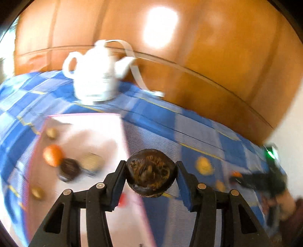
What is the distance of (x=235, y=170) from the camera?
30.3 centimetres

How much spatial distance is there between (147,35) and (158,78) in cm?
19.3

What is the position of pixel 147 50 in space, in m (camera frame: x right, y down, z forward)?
(-0.013, -0.319, 0.375)

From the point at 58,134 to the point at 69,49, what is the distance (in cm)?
51.4

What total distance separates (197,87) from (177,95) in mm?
92

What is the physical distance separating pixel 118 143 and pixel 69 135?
0.120 metres

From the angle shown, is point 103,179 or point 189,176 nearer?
point 189,176

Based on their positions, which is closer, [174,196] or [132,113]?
[174,196]

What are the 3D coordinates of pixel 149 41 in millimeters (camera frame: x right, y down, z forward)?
(-5, -348, 348)

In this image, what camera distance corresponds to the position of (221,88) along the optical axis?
1.348 ft

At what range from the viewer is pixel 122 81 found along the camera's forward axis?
0.473 metres

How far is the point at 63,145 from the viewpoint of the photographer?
0.196 meters

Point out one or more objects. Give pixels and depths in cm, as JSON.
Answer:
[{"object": "orange fruit", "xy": [52, 154], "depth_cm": 14.4}, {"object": "white tray", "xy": [106, 129], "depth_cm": 26.5}, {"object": "pale-topped chunk", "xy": [91, 161], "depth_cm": 17.0}]

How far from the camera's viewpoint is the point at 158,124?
1.127 feet

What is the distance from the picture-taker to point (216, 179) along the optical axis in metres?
0.262

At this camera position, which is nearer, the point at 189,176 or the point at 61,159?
the point at 189,176

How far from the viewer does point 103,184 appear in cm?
7.0

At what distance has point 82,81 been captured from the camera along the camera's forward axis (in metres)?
0.269
